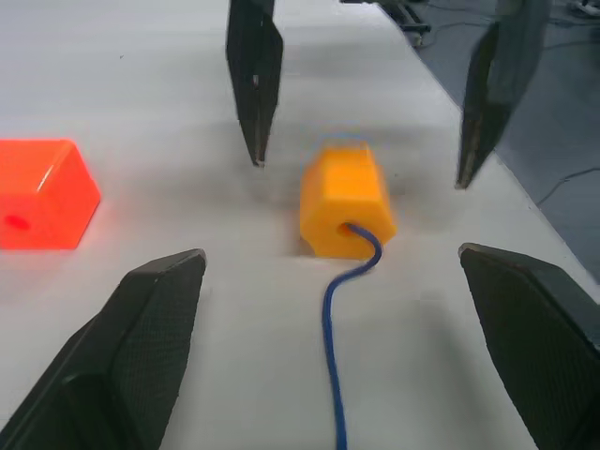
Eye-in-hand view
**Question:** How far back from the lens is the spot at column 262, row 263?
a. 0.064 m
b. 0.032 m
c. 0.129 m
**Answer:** c

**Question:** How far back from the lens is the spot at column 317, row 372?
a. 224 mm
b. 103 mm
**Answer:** b

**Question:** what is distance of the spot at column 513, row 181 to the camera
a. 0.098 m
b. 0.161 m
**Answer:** b

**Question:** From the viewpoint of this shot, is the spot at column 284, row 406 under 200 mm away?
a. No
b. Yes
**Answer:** b

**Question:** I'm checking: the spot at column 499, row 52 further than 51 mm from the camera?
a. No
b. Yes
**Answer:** b

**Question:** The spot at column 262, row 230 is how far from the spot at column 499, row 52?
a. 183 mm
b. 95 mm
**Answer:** b

